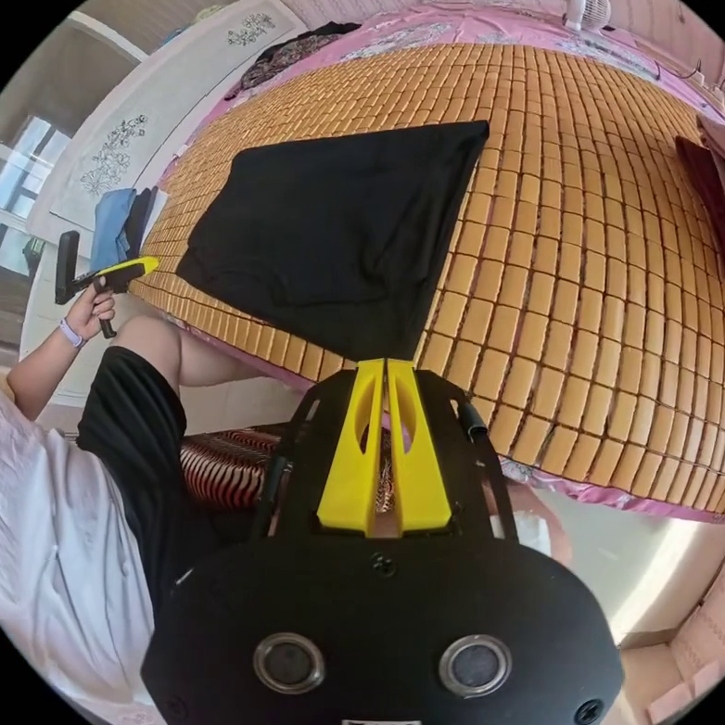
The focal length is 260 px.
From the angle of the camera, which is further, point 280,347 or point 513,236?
point 280,347

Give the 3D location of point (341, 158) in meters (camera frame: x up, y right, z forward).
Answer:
(0.259, -0.032, 0.273)

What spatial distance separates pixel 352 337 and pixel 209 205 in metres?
0.411

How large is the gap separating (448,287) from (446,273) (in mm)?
13

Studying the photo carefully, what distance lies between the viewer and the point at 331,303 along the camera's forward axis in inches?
9.20

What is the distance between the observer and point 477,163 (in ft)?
0.648

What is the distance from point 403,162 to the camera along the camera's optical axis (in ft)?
0.763

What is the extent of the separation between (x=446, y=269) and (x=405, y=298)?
0.042 m

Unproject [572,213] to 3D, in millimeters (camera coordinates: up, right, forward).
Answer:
(132, 181, 157)

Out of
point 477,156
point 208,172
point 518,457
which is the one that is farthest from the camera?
point 208,172

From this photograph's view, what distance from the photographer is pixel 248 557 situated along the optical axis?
4.5cm

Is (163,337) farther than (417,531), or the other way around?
(163,337)

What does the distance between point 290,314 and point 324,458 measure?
0.665 ft

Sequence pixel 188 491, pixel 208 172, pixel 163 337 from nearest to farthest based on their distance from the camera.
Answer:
pixel 188 491
pixel 163 337
pixel 208 172

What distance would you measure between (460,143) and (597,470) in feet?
1.071

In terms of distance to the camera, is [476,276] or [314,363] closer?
[476,276]

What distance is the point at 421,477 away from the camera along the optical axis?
0.217 feet

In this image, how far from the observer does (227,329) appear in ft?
0.978

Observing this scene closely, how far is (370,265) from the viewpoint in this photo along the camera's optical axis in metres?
0.225

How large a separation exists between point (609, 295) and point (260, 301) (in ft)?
1.091

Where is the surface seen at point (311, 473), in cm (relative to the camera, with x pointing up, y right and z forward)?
(-3.1, -1.5, 7.0)

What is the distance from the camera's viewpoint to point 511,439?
0.160 meters

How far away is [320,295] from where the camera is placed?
241 mm
